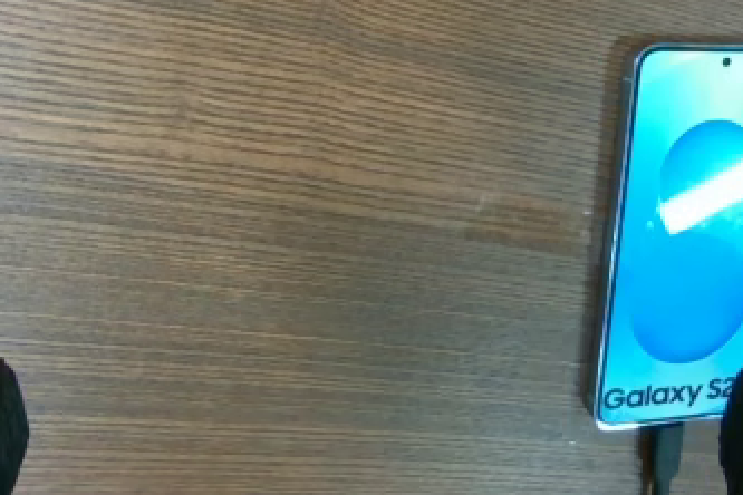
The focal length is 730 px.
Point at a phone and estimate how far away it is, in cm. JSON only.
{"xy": [719, 92], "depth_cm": 25.1}
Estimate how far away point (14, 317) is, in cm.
22.2
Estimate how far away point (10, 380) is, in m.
0.093
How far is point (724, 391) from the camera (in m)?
0.281
